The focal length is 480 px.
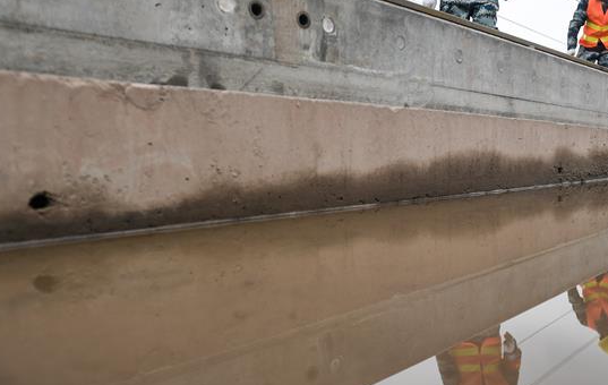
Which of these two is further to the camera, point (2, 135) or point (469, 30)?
point (469, 30)

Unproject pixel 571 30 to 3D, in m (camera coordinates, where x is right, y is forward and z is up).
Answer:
(3.51, 5.91, 2.13)

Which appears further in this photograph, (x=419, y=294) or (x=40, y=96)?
(x=40, y=96)

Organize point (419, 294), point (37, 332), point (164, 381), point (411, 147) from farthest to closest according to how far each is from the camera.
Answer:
point (411, 147) > point (419, 294) > point (37, 332) > point (164, 381)

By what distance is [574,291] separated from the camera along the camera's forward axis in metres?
1.46

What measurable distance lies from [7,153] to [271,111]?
3.58ft

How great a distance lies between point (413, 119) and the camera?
3035 mm

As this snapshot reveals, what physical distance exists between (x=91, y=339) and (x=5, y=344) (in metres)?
0.16

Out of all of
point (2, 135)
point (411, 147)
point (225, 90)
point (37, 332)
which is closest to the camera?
point (37, 332)

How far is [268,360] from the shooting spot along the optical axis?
1052 mm

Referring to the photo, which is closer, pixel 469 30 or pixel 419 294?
pixel 419 294

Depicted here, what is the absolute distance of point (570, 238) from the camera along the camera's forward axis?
2.16 metres

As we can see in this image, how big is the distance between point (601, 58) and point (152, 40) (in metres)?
6.17

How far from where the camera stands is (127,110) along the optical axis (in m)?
2.04

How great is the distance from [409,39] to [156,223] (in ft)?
6.56

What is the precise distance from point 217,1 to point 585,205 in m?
2.65

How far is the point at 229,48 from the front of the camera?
2351 millimetres

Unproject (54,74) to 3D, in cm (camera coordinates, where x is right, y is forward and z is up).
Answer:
(-93, 192, 45)

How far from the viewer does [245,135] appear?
7.63 ft

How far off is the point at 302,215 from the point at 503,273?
3.81 feet

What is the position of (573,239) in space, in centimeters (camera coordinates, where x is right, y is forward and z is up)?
(125, 214, -22)

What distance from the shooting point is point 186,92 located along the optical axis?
85.5 inches

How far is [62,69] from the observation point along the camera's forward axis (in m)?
1.94
